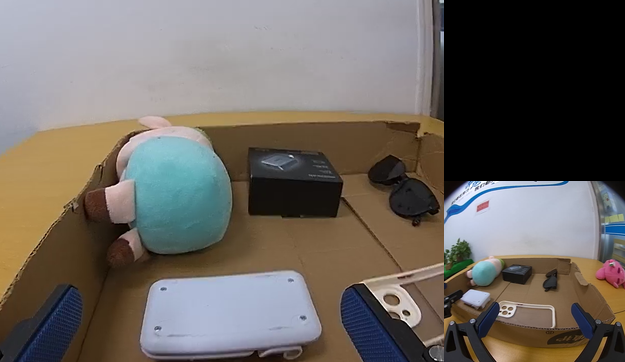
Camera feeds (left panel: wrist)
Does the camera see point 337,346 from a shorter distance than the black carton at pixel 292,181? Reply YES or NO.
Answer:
YES
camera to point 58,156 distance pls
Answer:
0.605 m
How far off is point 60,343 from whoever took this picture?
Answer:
0.083 m
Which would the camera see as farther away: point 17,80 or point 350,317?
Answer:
point 17,80
